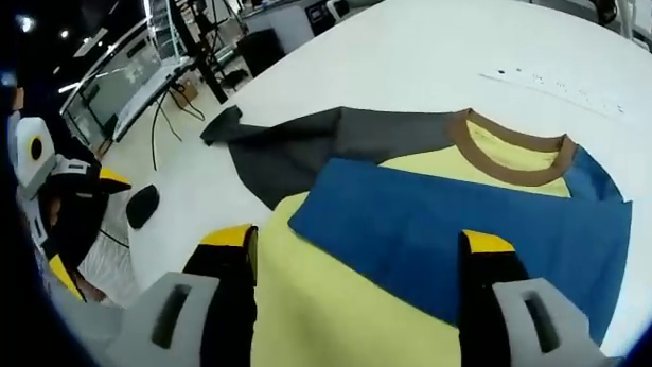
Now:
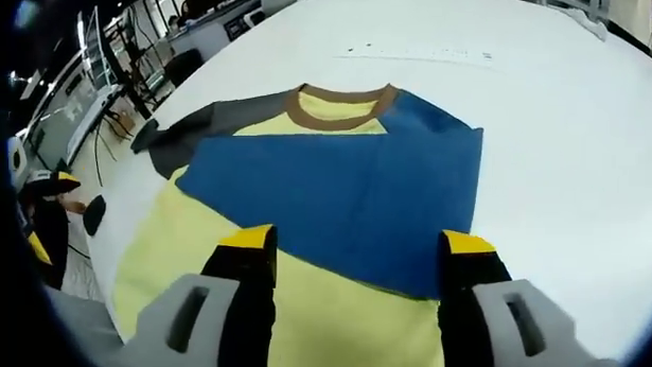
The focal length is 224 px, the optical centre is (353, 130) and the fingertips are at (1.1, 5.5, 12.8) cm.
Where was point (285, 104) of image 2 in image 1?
[450, 133]
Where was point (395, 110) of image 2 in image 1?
[575, 169]
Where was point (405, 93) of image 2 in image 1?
[581, 149]
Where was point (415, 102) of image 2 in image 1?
[589, 161]
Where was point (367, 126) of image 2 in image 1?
[553, 186]
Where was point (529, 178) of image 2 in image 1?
out of view
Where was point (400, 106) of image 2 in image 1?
[578, 164]
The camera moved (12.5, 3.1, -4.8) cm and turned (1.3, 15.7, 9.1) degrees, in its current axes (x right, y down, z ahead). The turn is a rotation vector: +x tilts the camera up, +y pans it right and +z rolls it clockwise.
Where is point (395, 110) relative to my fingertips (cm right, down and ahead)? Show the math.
Match in image 1: (575, 169)
Lens distortion: too large to triangulate
Depth by eye ≈ 22.7 cm
Right of the camera = (x − centre x) × depth / focal length = (395 − 353) × 22.7 / 224 = 4.3 cm
Down from the camera = (y − centre y) × depth / focal length = (110 − 130) × 22.7 / 224 = -2.0 cm
From the fingertips = (right, down, depth) − fingertips = (4.3, -2.0, 22.7) − (1.1, 5.5, 12.8) = (3.2, -7.5, 9.9) cm
Between the fingers? no
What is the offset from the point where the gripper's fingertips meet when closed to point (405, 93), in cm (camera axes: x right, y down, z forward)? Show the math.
Match in image 1: (581, 149)
Lens distortion: too large to triangulate
Depth by eye ≈ 23.7 cm
Right of the camera ≈ 5.7 cm
Down from the camera ≈ -4.0 cm
From the fingertips = (right, down, depth) − fingertips = (5.7, -4.0, 23.7) − (1.1, 5.5, 12.8) = (4.6, -9.5, 10.9) cm
Between the fingers? no
